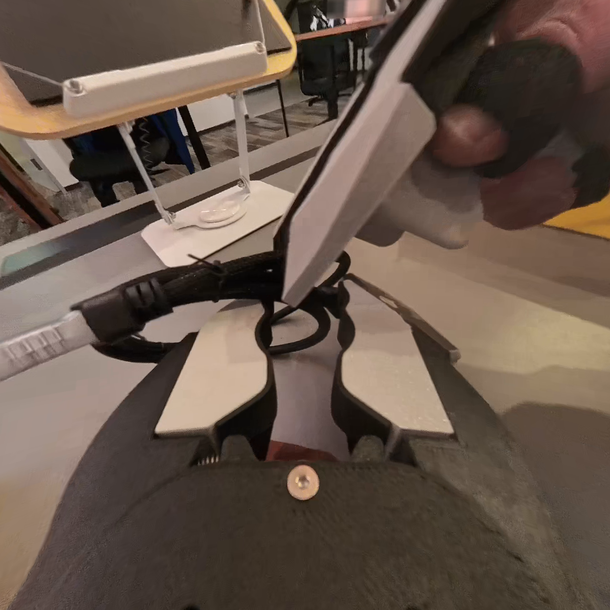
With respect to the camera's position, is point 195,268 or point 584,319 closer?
point 195,268

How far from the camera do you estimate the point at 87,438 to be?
0.625 feet

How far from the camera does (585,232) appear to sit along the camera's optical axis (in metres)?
0.257

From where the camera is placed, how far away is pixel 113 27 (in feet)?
0.801

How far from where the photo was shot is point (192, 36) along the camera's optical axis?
0.891 ft

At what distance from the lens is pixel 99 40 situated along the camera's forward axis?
0.238 m

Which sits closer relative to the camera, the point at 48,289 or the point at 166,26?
the point at 166,26

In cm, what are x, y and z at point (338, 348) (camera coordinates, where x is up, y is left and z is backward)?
(-3.6, -2.8, -21.3)

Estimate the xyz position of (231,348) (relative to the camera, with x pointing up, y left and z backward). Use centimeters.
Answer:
(-1.4, 2.4, -8.5)

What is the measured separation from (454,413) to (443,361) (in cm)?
1.8

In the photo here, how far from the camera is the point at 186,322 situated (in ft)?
0.849

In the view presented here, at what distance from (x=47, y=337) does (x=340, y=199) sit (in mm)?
95

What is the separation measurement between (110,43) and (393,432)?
1.272 ft

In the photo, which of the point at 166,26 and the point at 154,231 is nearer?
the point at 166,26

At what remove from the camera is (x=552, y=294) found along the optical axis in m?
0.217

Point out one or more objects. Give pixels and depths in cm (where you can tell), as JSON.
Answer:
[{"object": "plug", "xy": [43, 340], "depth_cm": 7.5}, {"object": "cable", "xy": [244, 274]}, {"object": "white stand", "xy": [218, 224], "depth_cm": 37.6}]

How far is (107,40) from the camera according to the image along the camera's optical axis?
0.789 feet

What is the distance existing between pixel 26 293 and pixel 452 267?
20.64 inches
